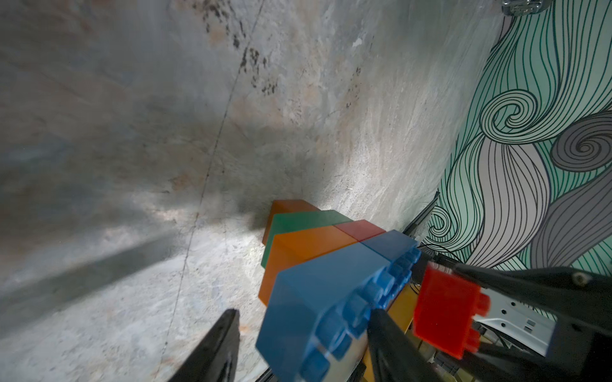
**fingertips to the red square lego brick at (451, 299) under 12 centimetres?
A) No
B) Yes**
B

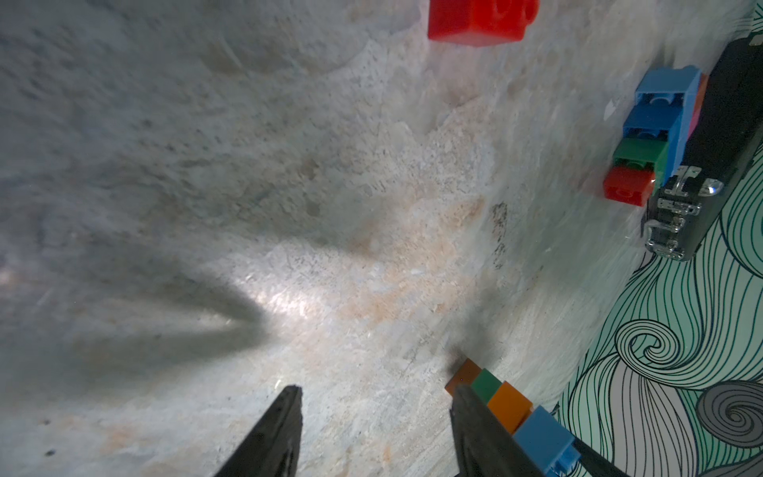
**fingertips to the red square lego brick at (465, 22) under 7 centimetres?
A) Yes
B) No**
B

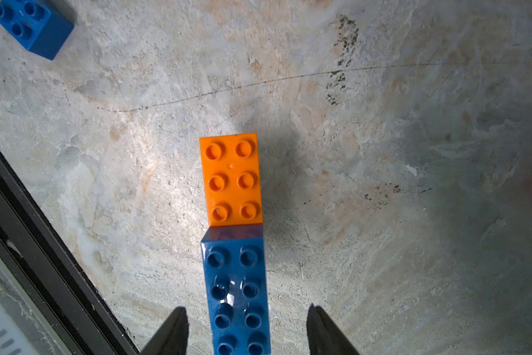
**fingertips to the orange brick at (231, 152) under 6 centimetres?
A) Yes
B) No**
B

